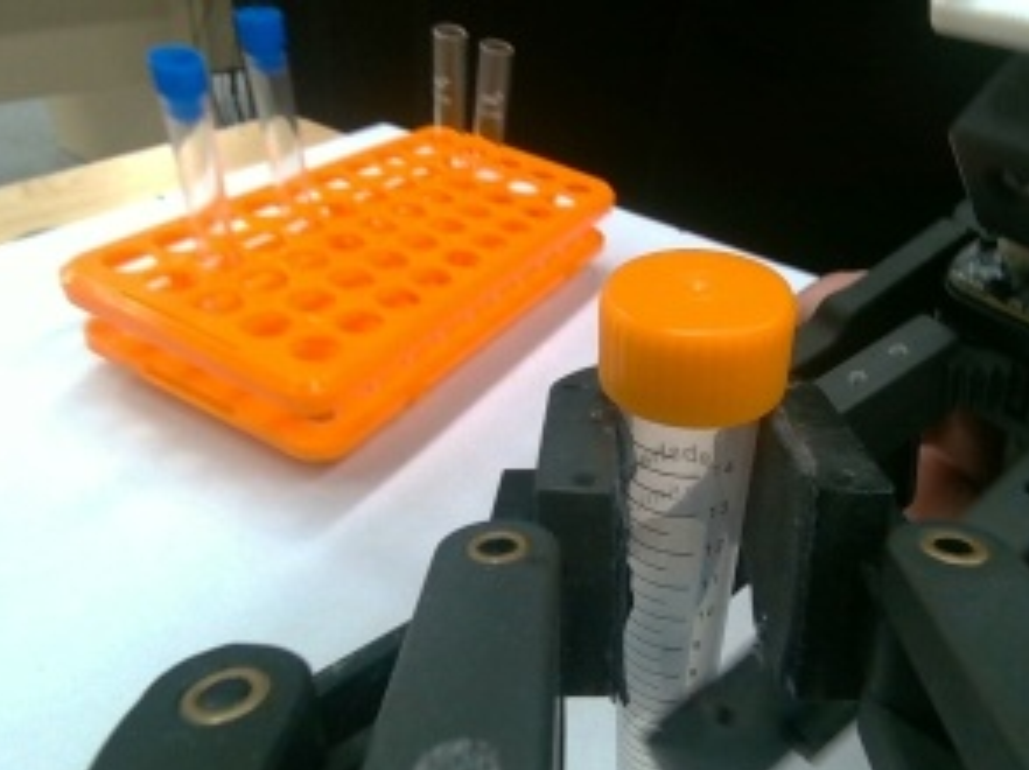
### To group a napkin with the test tube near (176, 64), which side of the photo, right or left, should it be placed on?
left

### Would `dist(the orange cap near (698, 306)) > dist(the test tube)` evaluate to true, with dist measured from the camera?
no

### Adding atmospheric haze in post, where far objects fade toward gray, which of the orange cap near (698, 306) or the test tube would fade more toward gray?
the test tube

### To slide the test tube toward the centre of the photo, which side of it should I push, right or left?
left

### Suppose the image is cut down the middle and the two halves trade places. Would the part of the orange rack near (299, 330) then sit in the left-hand half?
no

